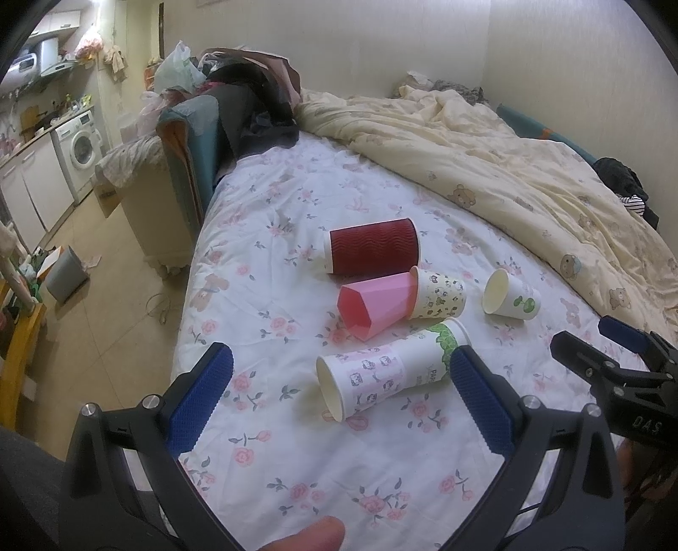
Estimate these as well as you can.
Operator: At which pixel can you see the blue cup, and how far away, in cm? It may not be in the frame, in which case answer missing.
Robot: missing
Operator: Let me check the distance from the floral bed sheet near (271, 474) to the spot at (429, 93). Give it in cm. Use a full sentence. It may not be in the frame, in which case answer missing.
Robot: The distance of the floral bed sheet near (271, 474) from the spot at (429, 93) is about 156.2 cm.
Operator: Point to a pink faceted cup, then give the depth in cm. It may not be in the frame, in which case answer missing.
Robot: (375, 307), 28.2 cm
